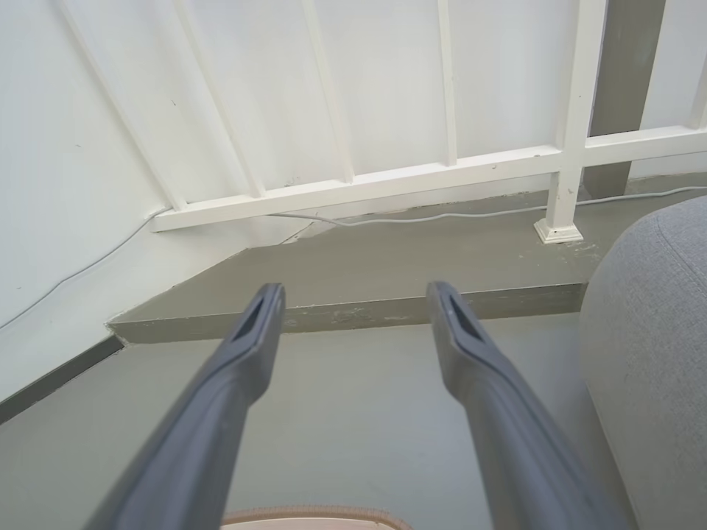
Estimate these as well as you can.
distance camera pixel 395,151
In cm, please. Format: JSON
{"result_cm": 89.0}
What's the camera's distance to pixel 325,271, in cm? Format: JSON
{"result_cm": 79.7}
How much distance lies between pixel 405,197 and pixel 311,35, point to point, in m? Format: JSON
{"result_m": 0.445}
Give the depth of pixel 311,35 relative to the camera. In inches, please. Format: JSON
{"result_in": 21.5}
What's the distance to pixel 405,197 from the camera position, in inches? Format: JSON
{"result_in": 35.5}
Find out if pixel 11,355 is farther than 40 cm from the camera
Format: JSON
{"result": true}
